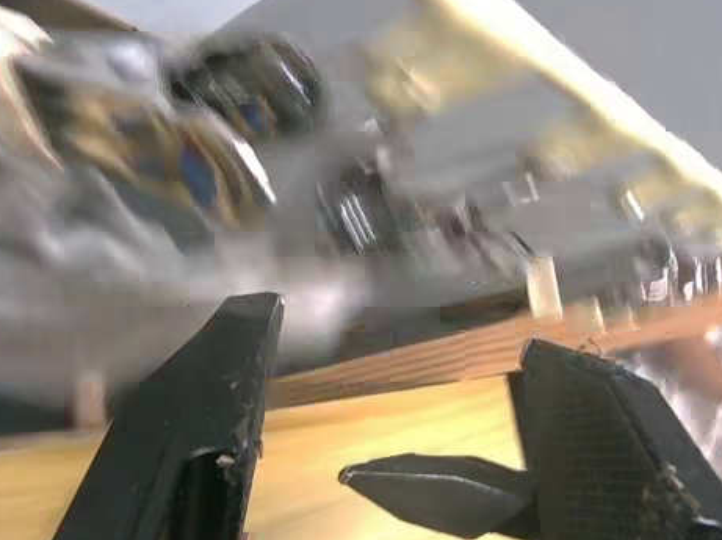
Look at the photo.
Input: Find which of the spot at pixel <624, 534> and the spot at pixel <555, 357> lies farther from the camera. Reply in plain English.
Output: Depth comparison of the spot at pixel <624, 534> and the spot at pixel <555, 357>: the farther is the spot at pixel <555, 357>.
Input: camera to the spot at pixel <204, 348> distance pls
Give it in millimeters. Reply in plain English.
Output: The estimated depth of the spot at pixel <204, 348> from the camera is 79 mm.
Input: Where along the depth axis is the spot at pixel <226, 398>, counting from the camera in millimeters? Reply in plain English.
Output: The estimated depth of the spot at pixel <226, 398> from the camera is 70 mm.
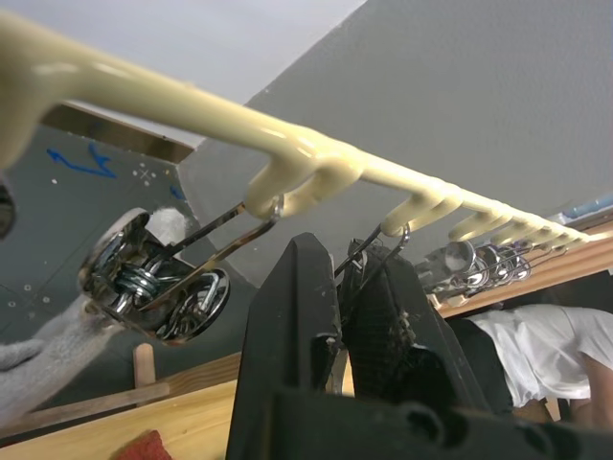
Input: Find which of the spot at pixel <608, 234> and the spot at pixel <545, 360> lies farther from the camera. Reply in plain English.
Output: Depth comparison of the spot at pixel <608, 234> and the spot at pixel <545, 360>: the farther is the spot at pixel <545, 360>.
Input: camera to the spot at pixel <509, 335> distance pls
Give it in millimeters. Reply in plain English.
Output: The estimated depth of the spot at pixel <509, 335> from the camera is 949 mm.
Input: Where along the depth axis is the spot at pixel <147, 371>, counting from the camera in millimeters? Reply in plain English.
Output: The estimated depth of the spot at pixel <147, 371> from the camera is 837 mm.
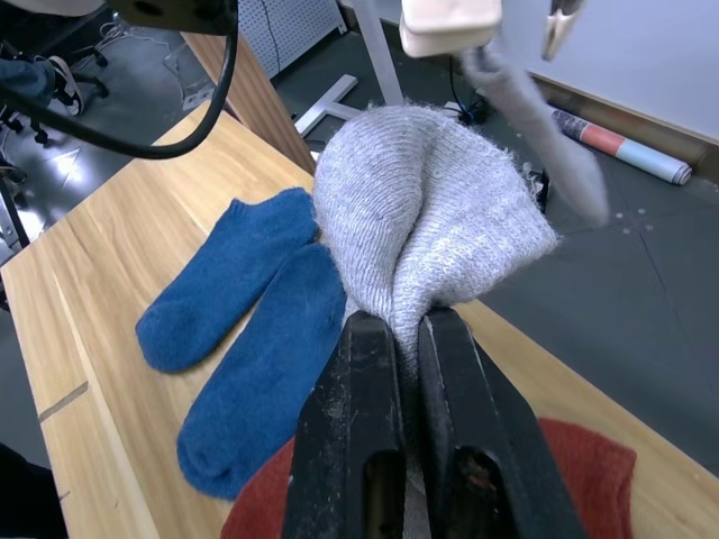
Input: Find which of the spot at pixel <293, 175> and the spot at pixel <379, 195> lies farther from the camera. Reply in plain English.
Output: Depth comparison of the spot at pixel <293, 175> and the spot at pixel <379, 195>: the farther is the spot at pixel <293, 175>.
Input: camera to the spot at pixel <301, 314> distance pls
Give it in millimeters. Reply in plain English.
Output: The estimated depth of the spot at pixel <301, 314> from the camera is 304 mm.
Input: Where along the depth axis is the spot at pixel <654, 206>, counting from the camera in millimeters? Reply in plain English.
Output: The estimated depth of the spot at pixel <654, 206> from the camera is 904 mm.
